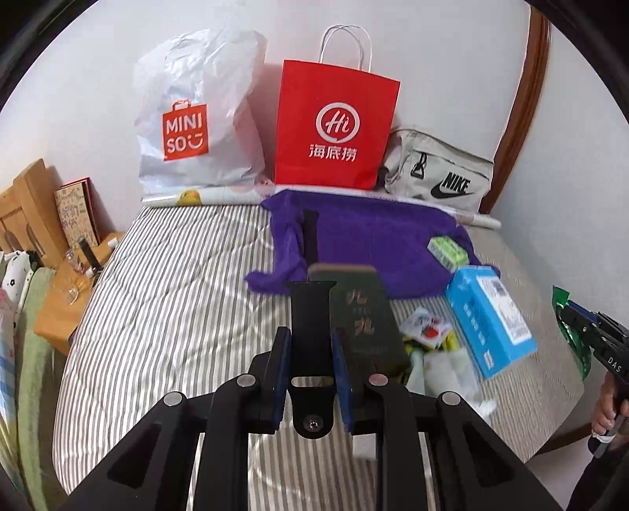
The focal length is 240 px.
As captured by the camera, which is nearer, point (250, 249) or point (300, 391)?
point (300, 391)

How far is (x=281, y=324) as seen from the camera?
26.5 cm

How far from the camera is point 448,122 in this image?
1.613 feet

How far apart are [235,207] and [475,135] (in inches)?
27.87

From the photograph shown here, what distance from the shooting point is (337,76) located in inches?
12.78

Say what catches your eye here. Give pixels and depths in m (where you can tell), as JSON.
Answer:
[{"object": "bed", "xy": [165, 314], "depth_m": 0.248}, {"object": "light wooden headboard", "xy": [23, 212]}, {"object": "low wooden bedside stand", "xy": [59, 310]}]

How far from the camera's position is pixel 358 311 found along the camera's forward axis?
21.4 cm

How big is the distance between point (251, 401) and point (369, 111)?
487 mm

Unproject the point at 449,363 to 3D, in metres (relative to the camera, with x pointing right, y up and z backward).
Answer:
(0.144, -0.094, -0.210)

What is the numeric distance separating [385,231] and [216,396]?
406mm

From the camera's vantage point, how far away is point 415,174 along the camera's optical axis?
0.471 m

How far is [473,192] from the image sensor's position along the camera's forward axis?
0.493 m

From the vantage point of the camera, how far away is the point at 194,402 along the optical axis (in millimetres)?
66

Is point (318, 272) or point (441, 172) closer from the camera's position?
point (318, 272)

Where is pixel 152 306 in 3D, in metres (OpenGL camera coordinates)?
(-0.196, -0.042, -0.252)

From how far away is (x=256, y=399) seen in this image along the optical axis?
0.070 meters

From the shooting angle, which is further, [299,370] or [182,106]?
[182,106]

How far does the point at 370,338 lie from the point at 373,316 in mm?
25
